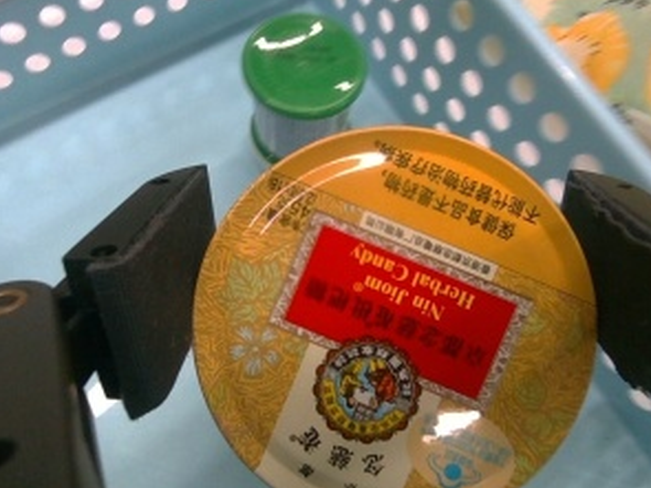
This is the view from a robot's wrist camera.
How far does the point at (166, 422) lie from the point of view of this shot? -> 175 mm
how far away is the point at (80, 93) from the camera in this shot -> 209 mm
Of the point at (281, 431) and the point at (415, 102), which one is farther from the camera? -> the point at (415, 102)
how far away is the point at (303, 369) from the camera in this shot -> 74 mm
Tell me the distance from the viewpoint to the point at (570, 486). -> 168 mm
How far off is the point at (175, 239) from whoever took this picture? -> 81 mm
